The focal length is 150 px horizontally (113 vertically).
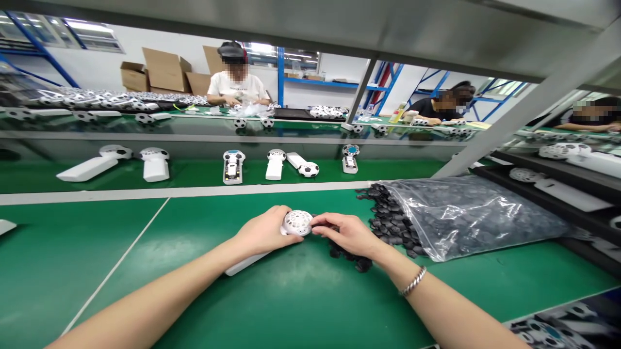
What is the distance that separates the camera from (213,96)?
1178 millimetres

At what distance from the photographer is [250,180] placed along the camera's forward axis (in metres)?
0.474

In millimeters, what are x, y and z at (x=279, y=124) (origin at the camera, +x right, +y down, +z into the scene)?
(-550, -1374, 3125)

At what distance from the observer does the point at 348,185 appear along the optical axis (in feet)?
1.507

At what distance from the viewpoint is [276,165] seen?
0.487 metres

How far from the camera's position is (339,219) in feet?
0.812

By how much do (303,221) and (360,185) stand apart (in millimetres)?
254

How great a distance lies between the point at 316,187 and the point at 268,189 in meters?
0.138

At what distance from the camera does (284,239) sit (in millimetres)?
249

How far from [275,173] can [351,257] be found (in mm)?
325

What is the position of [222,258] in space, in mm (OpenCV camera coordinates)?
(-108, 144, 197)

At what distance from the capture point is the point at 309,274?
0.255 m

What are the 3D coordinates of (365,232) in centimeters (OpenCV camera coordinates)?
(9.2, 11.9, 23.3)

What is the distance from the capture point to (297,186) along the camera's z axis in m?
0.448

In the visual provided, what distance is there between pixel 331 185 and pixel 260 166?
0.969 feet

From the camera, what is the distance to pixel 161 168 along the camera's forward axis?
16.61 inches
